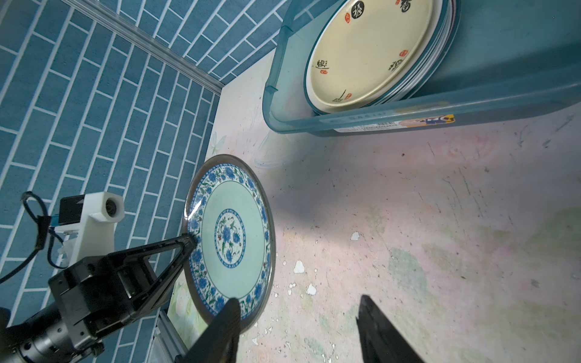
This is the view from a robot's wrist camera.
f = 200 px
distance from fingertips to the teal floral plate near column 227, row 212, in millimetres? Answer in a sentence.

The gap from the gripper tips to the teal floral plate near column 227, row 212 is around 164 mm.

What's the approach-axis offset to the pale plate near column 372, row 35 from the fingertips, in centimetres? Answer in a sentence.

Projected onto the approach axis, the distance from the fingertips to the pale plate near column 372, row 35 comes to 25.4 cm.

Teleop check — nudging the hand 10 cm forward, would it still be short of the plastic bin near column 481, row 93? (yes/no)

no

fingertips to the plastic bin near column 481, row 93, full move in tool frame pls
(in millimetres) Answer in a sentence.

In the gripper's frame, the offset from the fingertips to the plastic bin near column 481, row 93 is 118 mm right, 80 mm up and 79 mm forward.

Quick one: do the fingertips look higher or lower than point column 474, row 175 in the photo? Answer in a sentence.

The fingertips are lower in the photo.

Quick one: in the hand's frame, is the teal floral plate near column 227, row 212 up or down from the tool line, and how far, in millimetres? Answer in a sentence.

For the arm to point straight at the teal floral plate near column 227, row 212, its up/down shift in the gripper's own frame is 43 mm down.

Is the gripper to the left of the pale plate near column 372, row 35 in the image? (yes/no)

yes

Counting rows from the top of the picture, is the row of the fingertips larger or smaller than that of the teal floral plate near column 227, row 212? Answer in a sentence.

The row number is larger for the fingertips.

